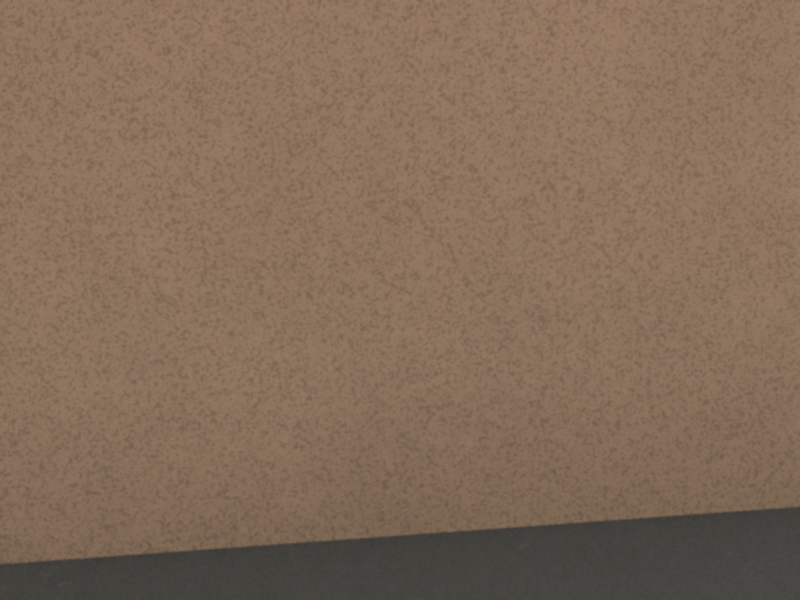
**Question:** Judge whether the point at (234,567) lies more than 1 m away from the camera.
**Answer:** No

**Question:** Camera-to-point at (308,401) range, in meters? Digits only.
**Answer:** 0.707

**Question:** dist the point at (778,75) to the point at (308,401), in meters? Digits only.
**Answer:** 0.154

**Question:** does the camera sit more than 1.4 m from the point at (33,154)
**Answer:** No

